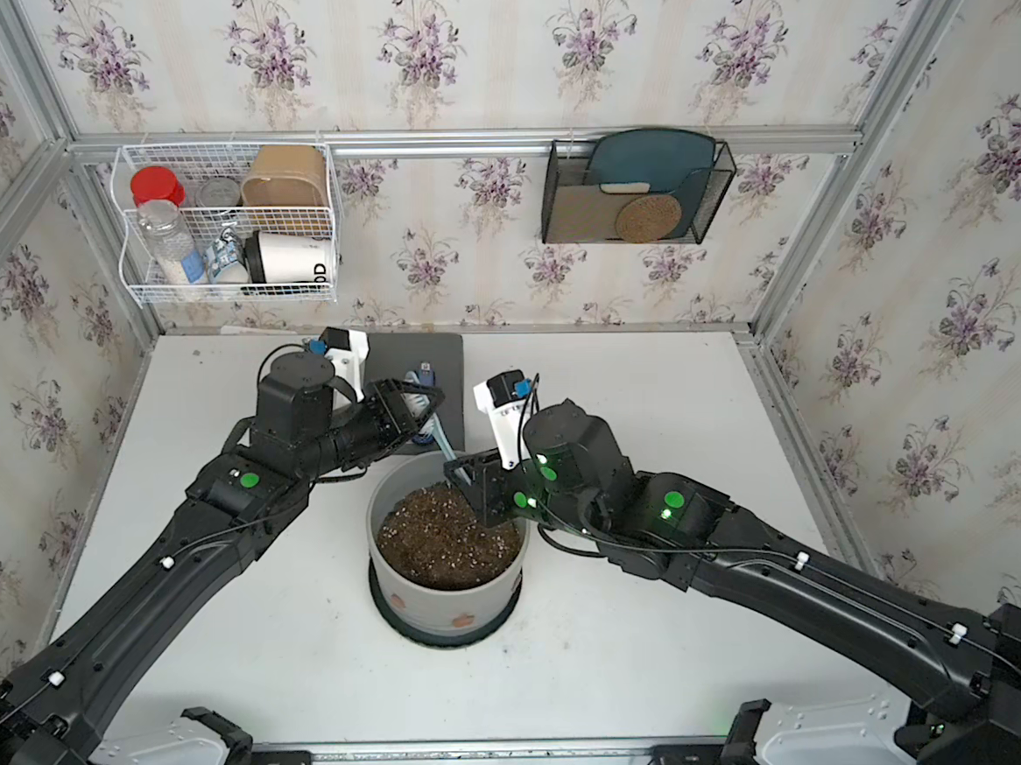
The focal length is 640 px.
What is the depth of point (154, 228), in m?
0.854
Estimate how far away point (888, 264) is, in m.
0.958
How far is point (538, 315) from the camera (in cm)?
125.3
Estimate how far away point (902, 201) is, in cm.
93.2
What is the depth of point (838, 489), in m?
1.063
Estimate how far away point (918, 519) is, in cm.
91.3
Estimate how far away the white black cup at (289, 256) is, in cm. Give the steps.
Endpoints: (246, 256), (332, 256)
Actual size: about 12.2 cm
Size in the image = 332 - 246 = 86 px
Distance = focal length * actual size / size in the image = 640 * 12.2 / 86 = 90.8 cm
